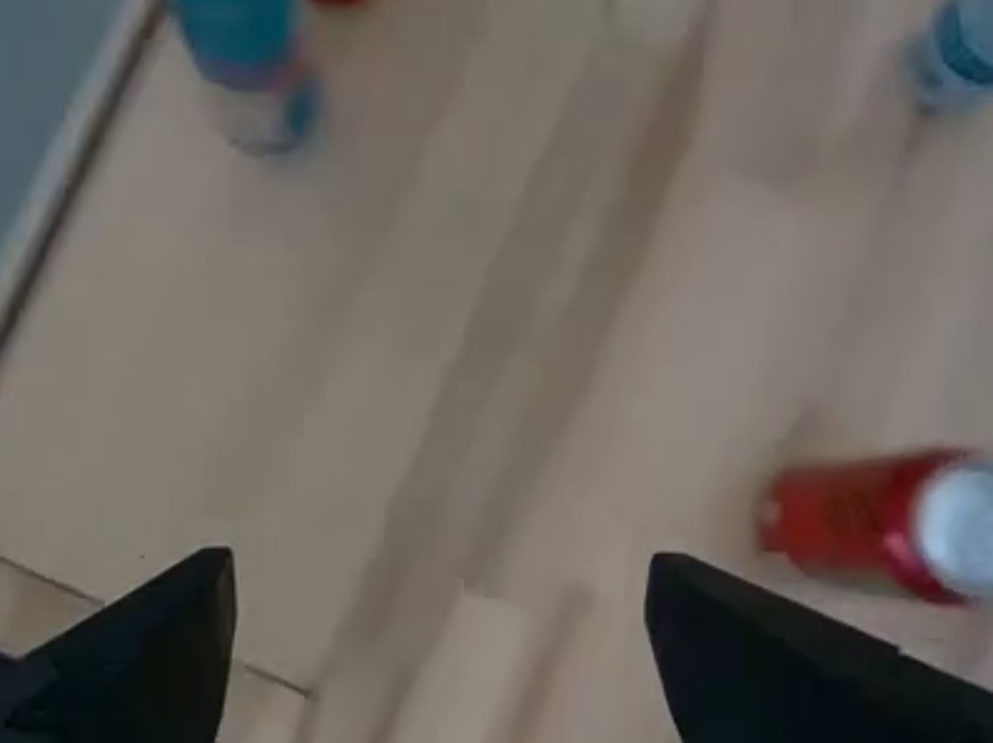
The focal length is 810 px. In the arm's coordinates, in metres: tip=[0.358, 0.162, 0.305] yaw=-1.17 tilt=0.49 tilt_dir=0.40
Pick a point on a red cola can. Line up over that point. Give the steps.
Red cola can: pixel (929, 522)
Where the gripper would land: (411, 582)
Error right in the picture ≈ 0.197 m
Error up in the picture ≈ 0.023 m
Picture right, in the arm's axes = (cos(yaw), sin(yaw)) = (cos(-1.17), sin(-1.17)) = (0.390, -0.921)
Picture up, in the arm's axes = (-sin(yaw), cos(yaw)) = (0.921, 0.390)
Move = error right * picture right + error up * picture up = 0.197 * (0.390, -0.921) + 0.023 * (0.921, 0.390) = (0.098, -0.172) m
Goal = tip + move = (0.358, 0.162) + (0.098, -0.172) = (0.456, -0.010) m
Length of the move = sqrt(0.098^2 + (-0.172)^2) = 0.198 m
Lined up before moving (within 0.02 m)? 0.198 >= 0.02, so no
